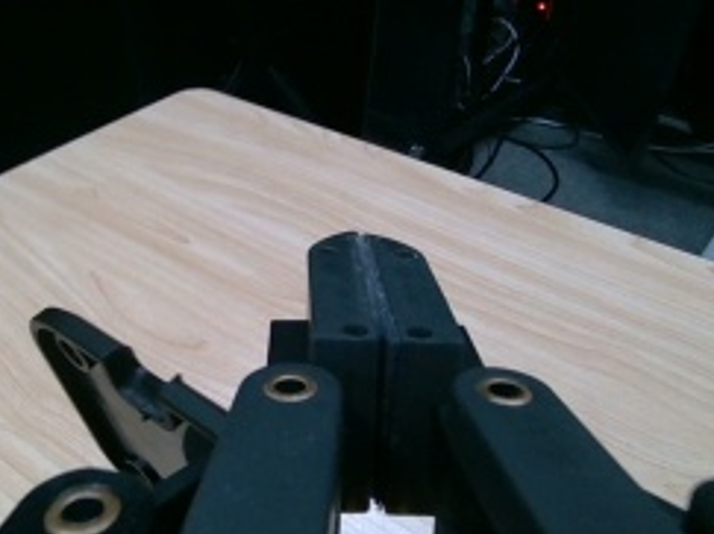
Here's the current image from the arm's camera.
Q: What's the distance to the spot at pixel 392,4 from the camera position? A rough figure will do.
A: The camera is 131 centimetres from the spot at pixel 392,4.
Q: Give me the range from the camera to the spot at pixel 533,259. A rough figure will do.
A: About 39 centimetres from the camera.
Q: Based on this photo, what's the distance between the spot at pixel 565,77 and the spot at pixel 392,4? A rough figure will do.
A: About 63 centimetres, straight-line.
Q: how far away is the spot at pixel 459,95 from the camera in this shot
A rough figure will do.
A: The camera is 159 centimetres from the spot at pixel 459,95.
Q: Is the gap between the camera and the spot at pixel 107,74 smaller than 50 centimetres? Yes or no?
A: no
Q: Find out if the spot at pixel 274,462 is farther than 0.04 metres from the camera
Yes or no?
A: yes
